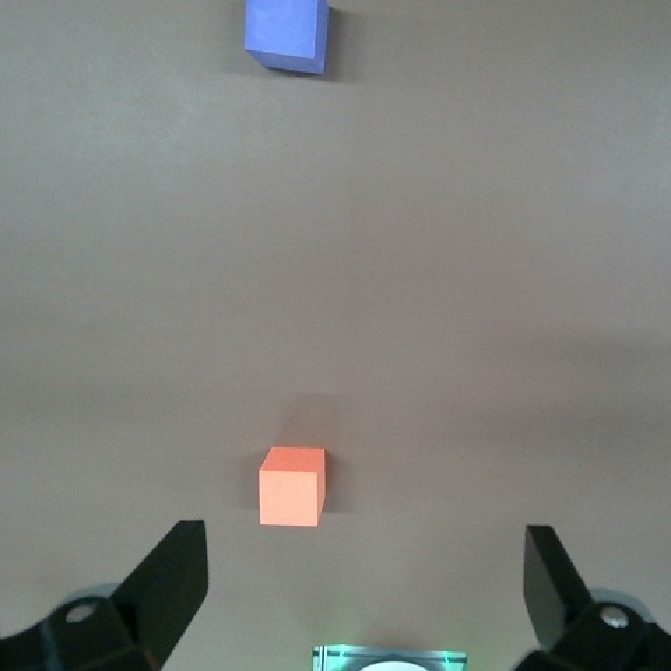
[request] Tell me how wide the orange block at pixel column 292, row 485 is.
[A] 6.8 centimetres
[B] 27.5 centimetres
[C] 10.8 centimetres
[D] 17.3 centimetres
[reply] [A]
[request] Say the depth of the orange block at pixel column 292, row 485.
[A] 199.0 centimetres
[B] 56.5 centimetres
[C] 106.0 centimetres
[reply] [B]
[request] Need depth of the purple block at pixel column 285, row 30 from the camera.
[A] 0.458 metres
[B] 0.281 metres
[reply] [A]
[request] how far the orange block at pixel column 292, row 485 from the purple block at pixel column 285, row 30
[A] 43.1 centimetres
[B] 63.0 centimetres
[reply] [A]
